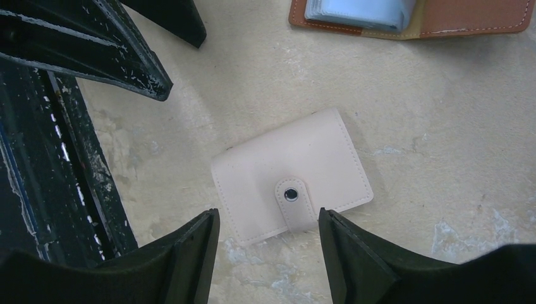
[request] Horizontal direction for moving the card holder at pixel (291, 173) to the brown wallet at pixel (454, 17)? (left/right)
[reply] right
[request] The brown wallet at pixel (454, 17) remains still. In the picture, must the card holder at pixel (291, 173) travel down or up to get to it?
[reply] up
